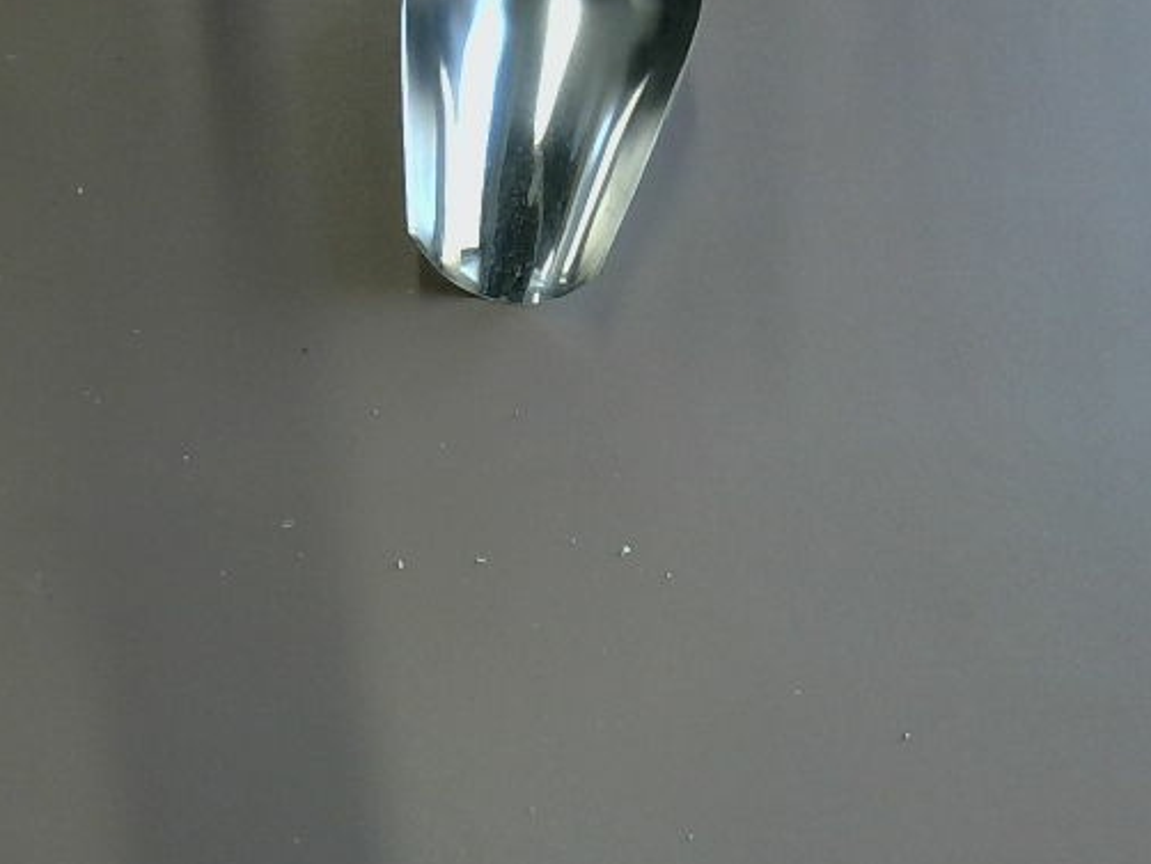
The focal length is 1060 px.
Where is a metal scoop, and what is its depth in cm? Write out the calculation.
Pixel: (542, 49)
Edges: (404, 123), (661, 123)
Size in pixels = 661 - 404 = 257 px
Actual size ≈ 8.5 cm
Depth = focal length × actual size / size in pixels = 1060 × 8.5 / 257 = 35.1 cm
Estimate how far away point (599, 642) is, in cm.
38.0
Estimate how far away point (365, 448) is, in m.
0.38
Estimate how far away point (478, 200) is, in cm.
36.0
